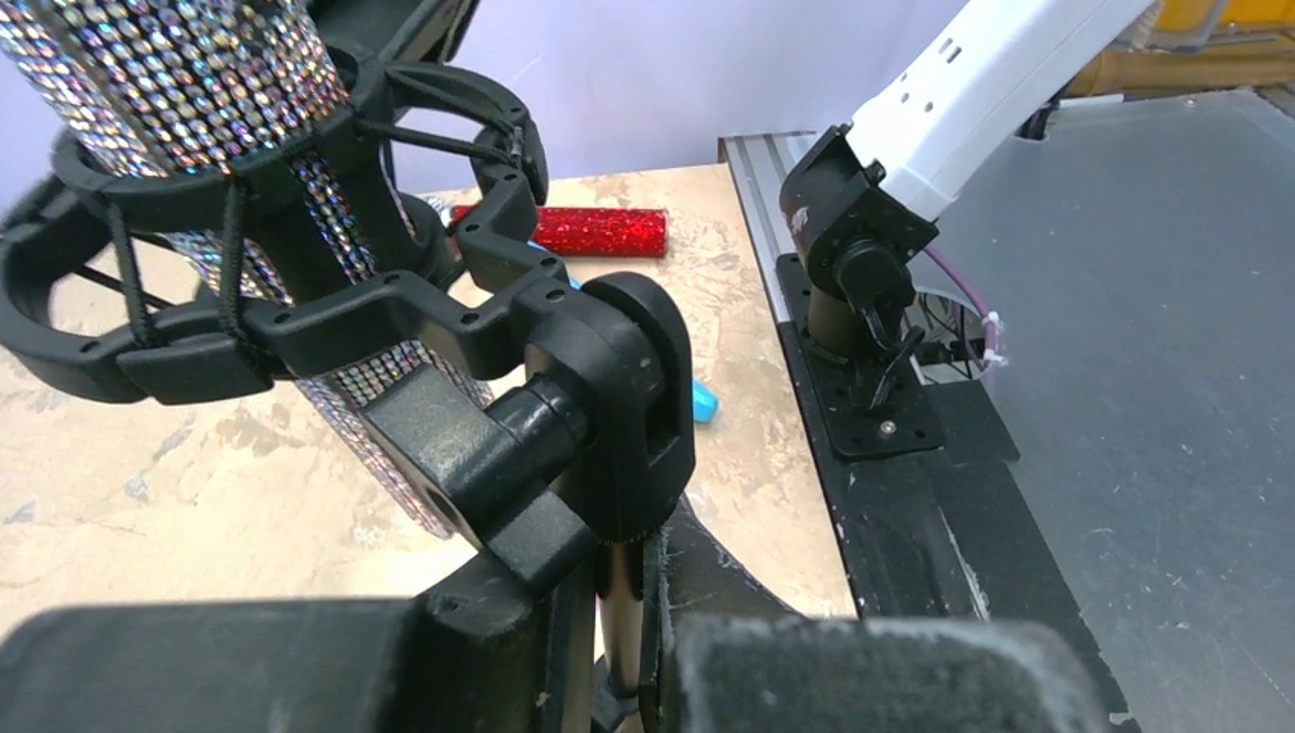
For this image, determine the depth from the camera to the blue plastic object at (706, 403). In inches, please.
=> 17.0
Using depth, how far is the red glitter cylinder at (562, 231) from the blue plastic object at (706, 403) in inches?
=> 8.4
